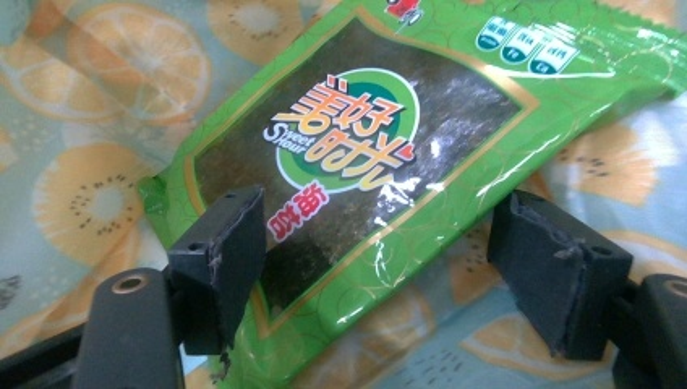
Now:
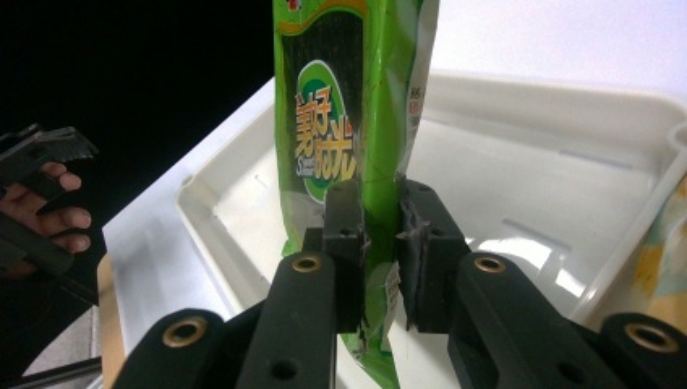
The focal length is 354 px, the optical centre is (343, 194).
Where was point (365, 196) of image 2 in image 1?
moved
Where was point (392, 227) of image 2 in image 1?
moved
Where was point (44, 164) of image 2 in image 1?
out of view
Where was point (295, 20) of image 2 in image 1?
moved
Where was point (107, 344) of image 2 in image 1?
out of view
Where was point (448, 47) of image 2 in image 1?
out of view
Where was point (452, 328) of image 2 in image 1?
on the gripper
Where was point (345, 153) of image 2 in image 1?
moved
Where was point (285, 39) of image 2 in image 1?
moved
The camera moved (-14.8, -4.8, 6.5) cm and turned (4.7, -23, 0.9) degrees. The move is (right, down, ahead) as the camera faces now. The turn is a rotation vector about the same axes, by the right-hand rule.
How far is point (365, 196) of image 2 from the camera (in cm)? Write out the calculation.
Match in image 1: it moved, so can't triangulate
Depth ≈ 9.0 cm
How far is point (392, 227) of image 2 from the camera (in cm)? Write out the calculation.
Match in image 1: it moved, so can't triangulate
Depth ≈ 9.2 cm
